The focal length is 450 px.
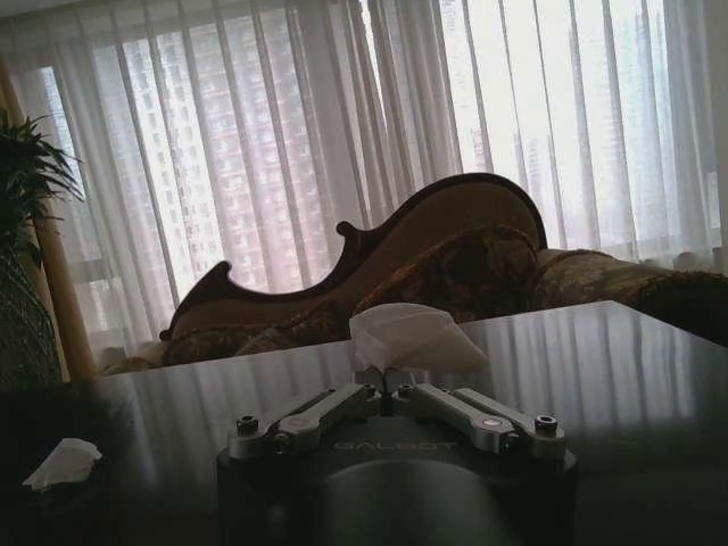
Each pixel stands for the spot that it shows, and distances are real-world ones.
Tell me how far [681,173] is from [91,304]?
3.389 m

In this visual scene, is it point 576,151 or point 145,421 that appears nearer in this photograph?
point 145,421

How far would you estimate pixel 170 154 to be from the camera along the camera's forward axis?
8.061 feet

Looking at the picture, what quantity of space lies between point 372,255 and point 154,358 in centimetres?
95.0

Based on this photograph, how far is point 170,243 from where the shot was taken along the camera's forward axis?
2522mm

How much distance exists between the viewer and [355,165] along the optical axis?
241.6 cm

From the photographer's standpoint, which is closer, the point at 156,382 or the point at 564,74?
the point at 156,382

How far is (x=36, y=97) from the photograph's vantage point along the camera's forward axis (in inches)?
96.99

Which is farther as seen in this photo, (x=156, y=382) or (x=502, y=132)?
(x=502, y=132)

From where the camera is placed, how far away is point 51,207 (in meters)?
2.521

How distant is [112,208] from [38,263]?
22.98 inches

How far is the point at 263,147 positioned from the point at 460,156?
42.11 inches

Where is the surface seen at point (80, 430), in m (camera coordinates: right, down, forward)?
(-0.309, 0.172, 0.487)

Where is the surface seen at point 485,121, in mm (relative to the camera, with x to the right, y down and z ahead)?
(669, -823, 2360)

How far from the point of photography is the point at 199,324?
185.9 cm

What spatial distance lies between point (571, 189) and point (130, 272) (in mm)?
2520

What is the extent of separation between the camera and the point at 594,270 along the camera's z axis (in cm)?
126.9

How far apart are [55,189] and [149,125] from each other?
0.587 meters

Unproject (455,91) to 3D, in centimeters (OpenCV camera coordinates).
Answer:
(51.1, -97.9, 235.7)

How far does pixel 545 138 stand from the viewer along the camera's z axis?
2.352 meters

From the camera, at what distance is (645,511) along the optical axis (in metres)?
0.244
